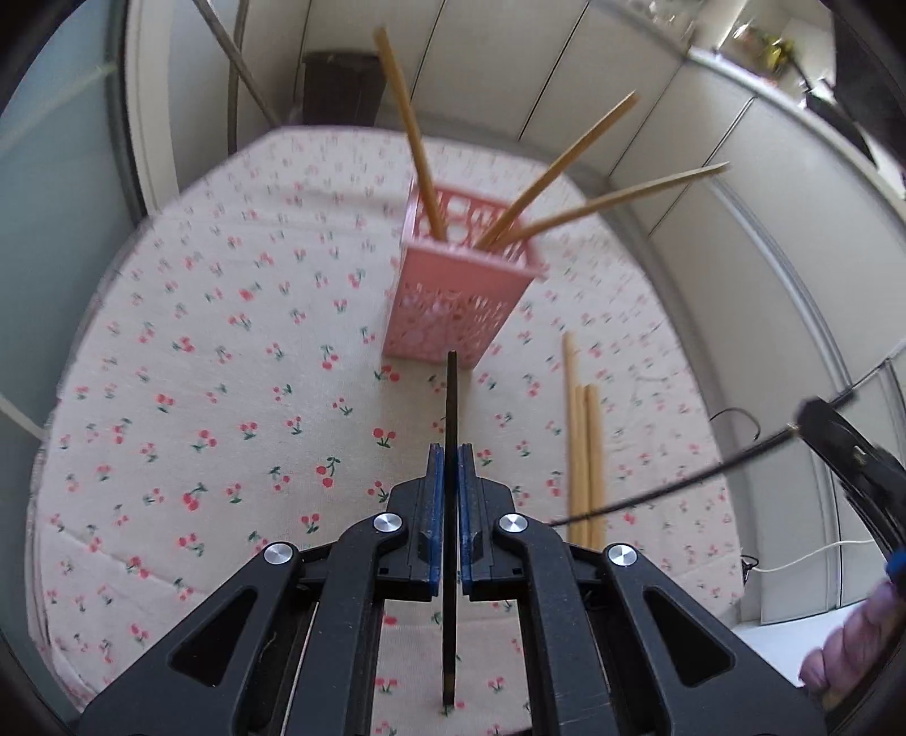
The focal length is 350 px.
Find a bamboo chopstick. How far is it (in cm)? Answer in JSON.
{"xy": [593, 397], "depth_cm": 27.1}
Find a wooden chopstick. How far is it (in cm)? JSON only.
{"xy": [404, 101], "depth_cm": 15.5}
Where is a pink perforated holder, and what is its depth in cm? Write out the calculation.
Position in the image: (454, 297)
Edge pixels: (400, 268), (526, 288)
Size in pixels = √((526 - 400)² + (288 - 268)²) = 128 px
Physical size ≈ 6.7 cm
Distance = focal length × physical size / size in pixels = 350 × 6.7 / 128 = 18.3 cm
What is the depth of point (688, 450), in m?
0.28
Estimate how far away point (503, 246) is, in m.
0.20
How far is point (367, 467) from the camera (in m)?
0.20
